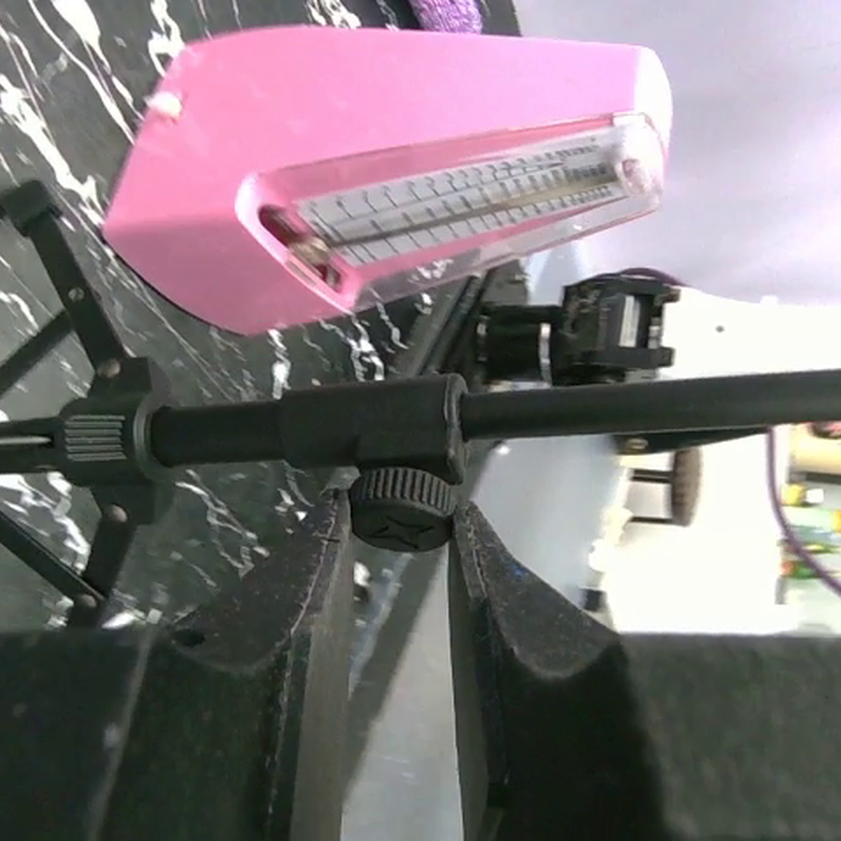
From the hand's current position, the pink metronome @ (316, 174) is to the left.
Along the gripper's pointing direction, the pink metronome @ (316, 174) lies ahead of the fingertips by 0.141 meters.
